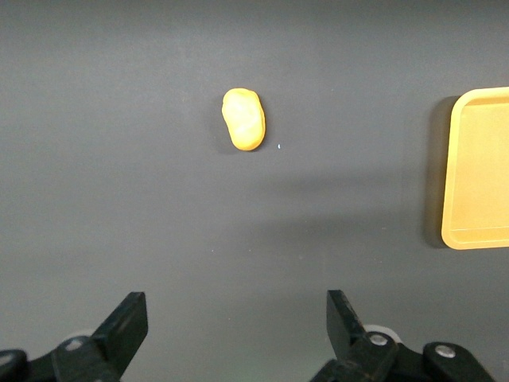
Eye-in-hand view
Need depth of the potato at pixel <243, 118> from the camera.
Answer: 46.3 centimeters
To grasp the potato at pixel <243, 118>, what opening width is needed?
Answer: 6.2 centimeters
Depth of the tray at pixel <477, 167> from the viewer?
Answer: 51.6 centimeters
